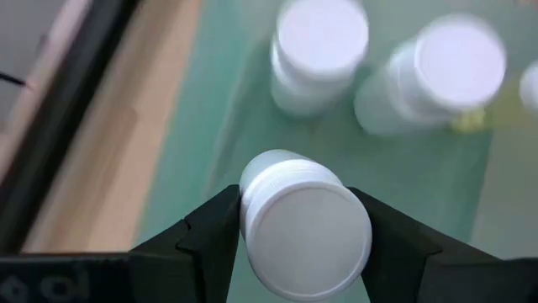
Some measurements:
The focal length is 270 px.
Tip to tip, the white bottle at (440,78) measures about 0.08 metres.
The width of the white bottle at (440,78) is 0.04 metres.
